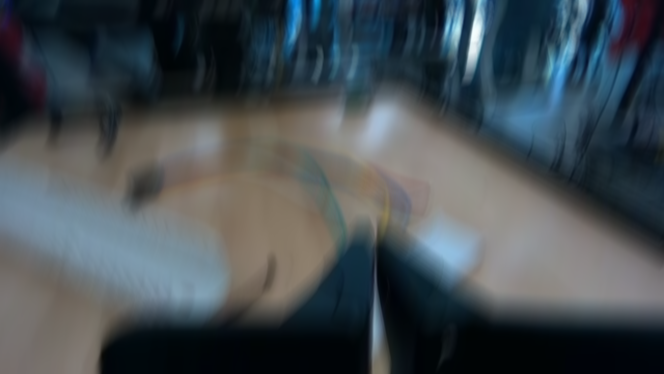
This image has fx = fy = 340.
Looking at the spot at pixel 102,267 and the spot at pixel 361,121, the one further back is the spot at pixel 361,121.
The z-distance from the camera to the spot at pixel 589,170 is 2.06 metres.
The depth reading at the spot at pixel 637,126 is 2.23 metres.
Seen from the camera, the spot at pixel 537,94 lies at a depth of 1.89 metres.
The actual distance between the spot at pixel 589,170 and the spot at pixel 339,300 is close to 2.54 metres.
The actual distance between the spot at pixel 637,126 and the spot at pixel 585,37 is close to 2.13 metres.
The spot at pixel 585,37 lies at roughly 3.75 metres from the camera.
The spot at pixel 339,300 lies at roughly 0.06 metres from the camera.
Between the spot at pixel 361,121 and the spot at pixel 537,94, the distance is 1.70 metres.
